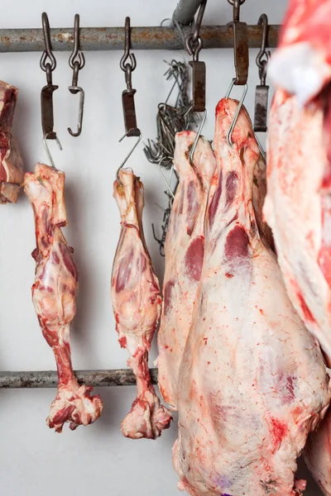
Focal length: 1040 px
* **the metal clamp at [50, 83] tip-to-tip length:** 0.22 metres
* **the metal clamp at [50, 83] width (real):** 0.03 metres
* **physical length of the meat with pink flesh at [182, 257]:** 0.45 metres
